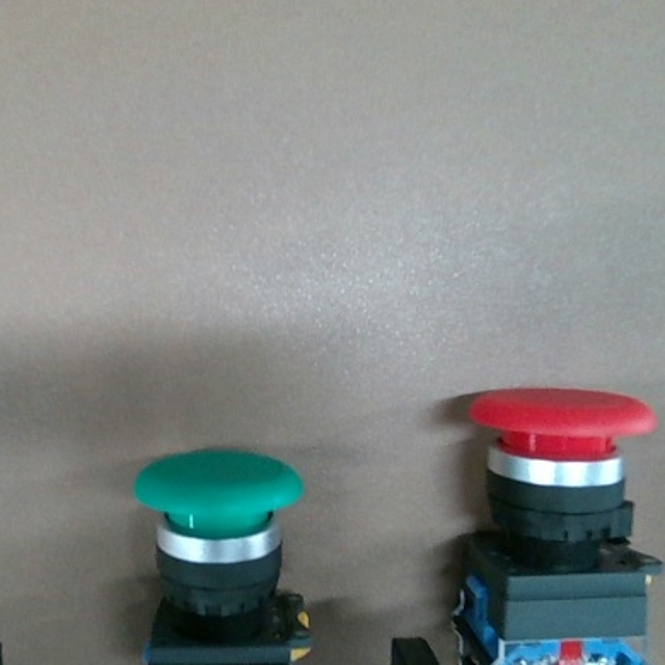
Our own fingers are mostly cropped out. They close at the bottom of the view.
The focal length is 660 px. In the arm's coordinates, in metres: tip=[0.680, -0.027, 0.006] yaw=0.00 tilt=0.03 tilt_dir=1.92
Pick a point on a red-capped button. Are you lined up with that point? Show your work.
Red-capped button: at (556, 510)
Going straight down, the gripper lands at: (197, 652)
Offset right in the image ≈ 0.080 m
Offset up in the image ≈ 0.039 m
Image right, in the arm's axes = (cos(yaw), sin(yaw)) = (cos(0.00), sin(0.00)) = (1.000, 0.000)
Image up, in the arm's axes = (-sin(yaw), cos(yaw)) = (0.000, 1.000)
Move = offset right · image right + offset up · image up = 0.080 · (1.000, 0.000) + 0.039 · (0.000, 1.000) = (0.080, 0.039) m
Target = tip + move = (0.680, -0.027) + (0.080, 0.039) = (0.760, 0.012) m
Distance to move = √(0.080² + 0.039²) = 0.089 m
Lined up (within 0.02 m)? 0.089 ≥ 0.02, so no
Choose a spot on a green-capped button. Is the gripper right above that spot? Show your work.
Green-capped button: at (215, 510)
Going straight down, the gripper lands at: (197, 652)
Offset right in the image ≈ 0.006 m
Offset up in the image ≈ 0.041 m
Image right, in the arm's axes = (cos(yaw), sin(yaw)) = (cos(0.00), sin(0.00)) = (1.000, 0.000)
Image up, in the arm's axes = (-sin(yaw), cos(yaw)) = (0.000, 1.000)
Move = offset right · image right + offset up · image up = 0.006 · (1.000, 0.000) + 0.041 · (0.000, 1.000) = (0.006, 0.041) m
Target = tip + move = (0.680, -0.027) + (0.006, 0.041) = (0.686, 0.014) m
Distance to move = √(0.006² + 0.041²) = 0.041 m
Lined up (within 0.02 m)? 0.041 ≥ 0.02, so no
